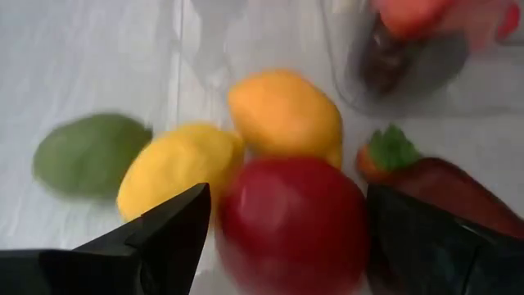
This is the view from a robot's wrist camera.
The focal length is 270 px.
Operator: Compute the displacement from the fingertips to the yellow lemon at (195, 156) in the end-effector frame.
(1) right: 4.1 cm; up: 1.2 cm; forward: 1.5 cm
(2) left: 4.1 cm; up: 1.2 cm; forward: 1.5 cm
Robot: 2
